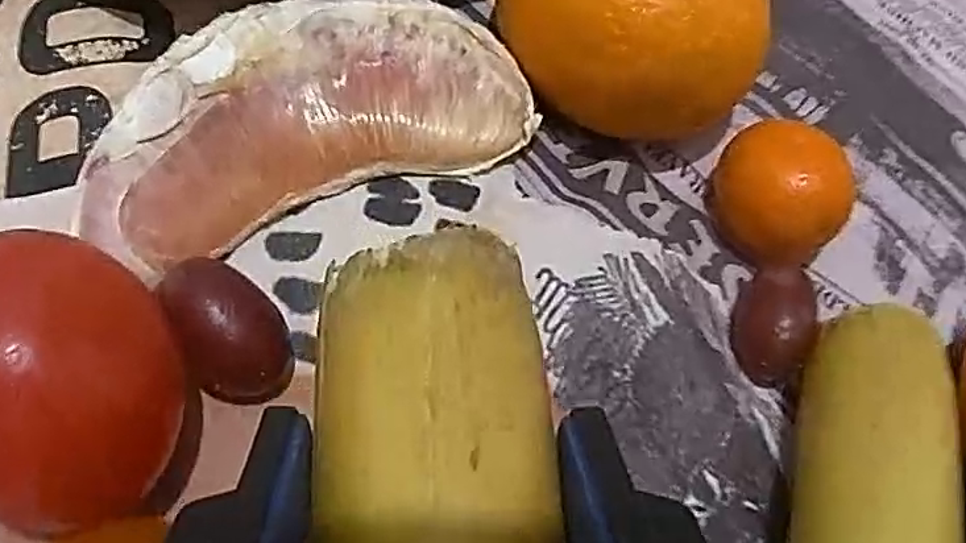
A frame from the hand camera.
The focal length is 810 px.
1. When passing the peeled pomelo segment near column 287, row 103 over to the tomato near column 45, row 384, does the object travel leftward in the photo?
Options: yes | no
yes
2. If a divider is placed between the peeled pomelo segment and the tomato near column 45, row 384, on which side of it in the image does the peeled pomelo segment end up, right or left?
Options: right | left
right
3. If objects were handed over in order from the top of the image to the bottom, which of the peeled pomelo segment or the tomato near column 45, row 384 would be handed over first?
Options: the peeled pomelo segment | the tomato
the peeled pomelo segment
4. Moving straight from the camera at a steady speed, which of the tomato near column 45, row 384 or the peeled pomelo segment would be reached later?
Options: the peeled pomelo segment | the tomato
the peeled pomelo segment
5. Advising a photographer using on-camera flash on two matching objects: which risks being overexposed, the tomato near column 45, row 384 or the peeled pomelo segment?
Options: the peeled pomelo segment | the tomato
the tomato
